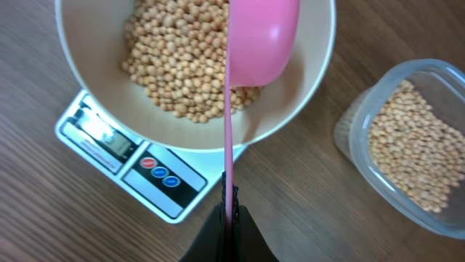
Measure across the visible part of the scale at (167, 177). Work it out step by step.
Real size ~ 15.2 cm
Edge pixels: (74, 99), (205, 195)
Size in the image = sqrt((205 - 74)**2 + (195 - 99)**2) = 162 px
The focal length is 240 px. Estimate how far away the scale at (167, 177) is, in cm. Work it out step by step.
Depth = focal length * real size / size in the image = 240 * 15.2 / 162 = 22.5 cm
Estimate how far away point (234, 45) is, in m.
0.106
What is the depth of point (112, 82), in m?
0.166
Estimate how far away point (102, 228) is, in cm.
24.4
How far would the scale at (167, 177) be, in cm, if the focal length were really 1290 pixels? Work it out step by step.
Depth = focal length * real size / size in the image = 1290 * 15.2 / 162 = 121.0 cm
